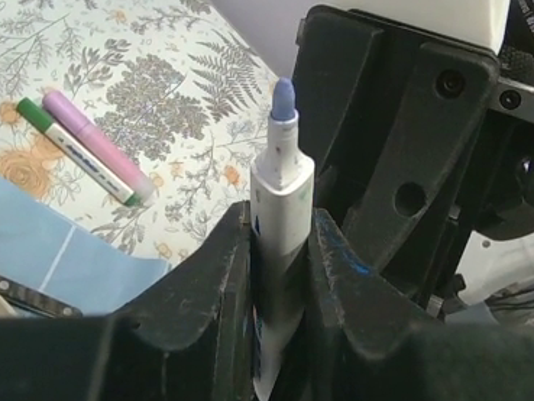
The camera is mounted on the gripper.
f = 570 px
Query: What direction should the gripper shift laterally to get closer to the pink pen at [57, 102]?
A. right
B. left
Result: B. left
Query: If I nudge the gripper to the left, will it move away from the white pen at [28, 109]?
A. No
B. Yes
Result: A. No
